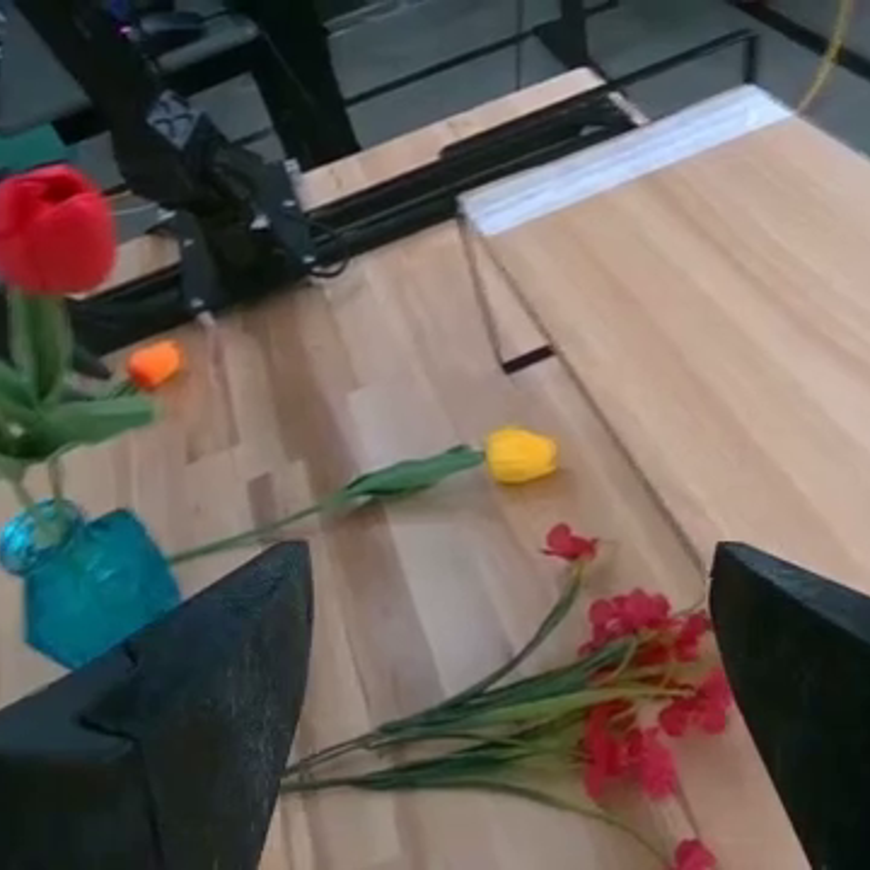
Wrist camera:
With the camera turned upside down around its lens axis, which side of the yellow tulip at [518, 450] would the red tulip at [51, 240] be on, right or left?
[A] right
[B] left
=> A
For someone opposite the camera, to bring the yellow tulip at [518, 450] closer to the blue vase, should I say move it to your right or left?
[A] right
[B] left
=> A
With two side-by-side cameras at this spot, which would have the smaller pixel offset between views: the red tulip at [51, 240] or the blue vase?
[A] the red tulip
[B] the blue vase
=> B
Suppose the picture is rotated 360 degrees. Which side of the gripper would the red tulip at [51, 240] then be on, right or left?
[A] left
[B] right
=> A
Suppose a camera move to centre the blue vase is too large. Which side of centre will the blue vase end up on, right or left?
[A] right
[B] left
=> A
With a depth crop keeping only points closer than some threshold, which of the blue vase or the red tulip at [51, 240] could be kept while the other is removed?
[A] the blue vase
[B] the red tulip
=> B
